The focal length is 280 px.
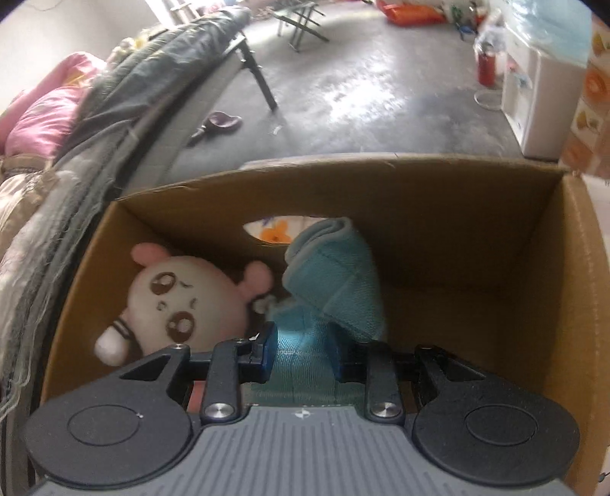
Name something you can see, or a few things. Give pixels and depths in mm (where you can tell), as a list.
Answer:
- pink plush doll [187,301]: 163 mm
- cardboard box [572,305]
- teal towel [336,282]: 112 mm

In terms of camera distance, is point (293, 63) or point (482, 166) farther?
point (293, 63)

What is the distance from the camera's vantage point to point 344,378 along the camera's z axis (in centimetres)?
8.5

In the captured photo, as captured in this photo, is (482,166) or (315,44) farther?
(315,44)

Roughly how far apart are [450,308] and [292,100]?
49.24 inches

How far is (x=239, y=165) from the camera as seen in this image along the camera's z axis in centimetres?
102.1

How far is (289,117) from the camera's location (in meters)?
1.075

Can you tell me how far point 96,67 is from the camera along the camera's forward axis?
0.612 metres

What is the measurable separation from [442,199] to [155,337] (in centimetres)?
17.5

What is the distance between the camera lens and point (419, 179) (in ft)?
0.333

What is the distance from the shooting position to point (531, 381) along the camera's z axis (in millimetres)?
85

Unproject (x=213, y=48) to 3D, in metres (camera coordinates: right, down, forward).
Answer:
(-0.259, -0.607, 0.612)

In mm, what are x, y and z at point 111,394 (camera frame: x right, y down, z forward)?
(-48, 34, 53)

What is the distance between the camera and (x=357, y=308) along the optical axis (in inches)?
4.34

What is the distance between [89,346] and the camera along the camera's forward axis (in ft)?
0.519

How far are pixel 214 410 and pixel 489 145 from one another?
95.1 cm

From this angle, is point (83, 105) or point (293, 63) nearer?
point (83, 105)

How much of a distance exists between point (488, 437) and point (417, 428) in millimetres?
17
